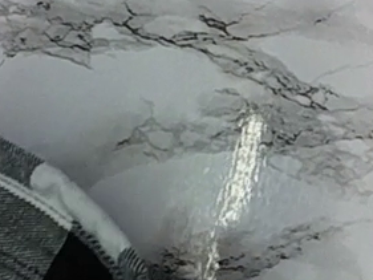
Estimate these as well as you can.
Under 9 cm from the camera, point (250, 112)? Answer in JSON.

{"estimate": false}

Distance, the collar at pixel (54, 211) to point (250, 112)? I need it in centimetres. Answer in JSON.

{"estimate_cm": 9.8}

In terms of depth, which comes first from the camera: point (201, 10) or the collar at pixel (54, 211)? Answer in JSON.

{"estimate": "collar at pixel (54, 211)"}

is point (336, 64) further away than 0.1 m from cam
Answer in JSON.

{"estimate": true}

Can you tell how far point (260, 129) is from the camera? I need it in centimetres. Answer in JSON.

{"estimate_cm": 19.3}

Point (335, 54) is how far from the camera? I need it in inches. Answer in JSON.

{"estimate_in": 7.7}

